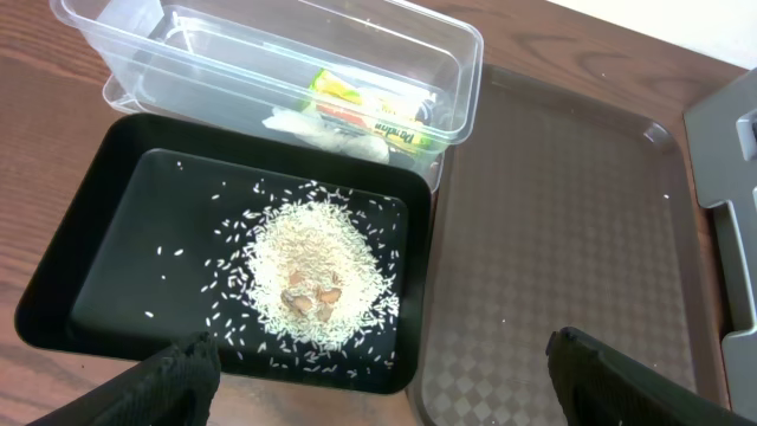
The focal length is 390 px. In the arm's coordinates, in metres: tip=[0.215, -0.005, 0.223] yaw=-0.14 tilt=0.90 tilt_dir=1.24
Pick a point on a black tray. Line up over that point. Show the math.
Black tray: at (169, 161)
Where the gripper would land: (312, 373)
Error right in the picture ≈ -0.141 m
Error up in the picture ≈ 0.174 m
Picture right, in the arm's axes = (cos(yaw), sin(yaw)) = (cos(-0.14), sin(-0.14)) = (0.990, -0.140)
Picture up, in the arm's axes = (-sin(yaw), cos(yaw)) = (0.140, 0.990)
Move = error right × picture right + error up × picture up = -0.141 × (0.990, -0.140) + 0.174 × (0.140, 0.990) = (-0.115, 0.192) m
Target = tip + move = (0.215, -0.005) + (-0.115, 0.192) = (0.100, 0.187) m
Length of the move = √((-0.115)² + 0.192²) = 0.224 m
Lined up before moving (within 0.02 m)? 0.224 ≥ 0.02, so no
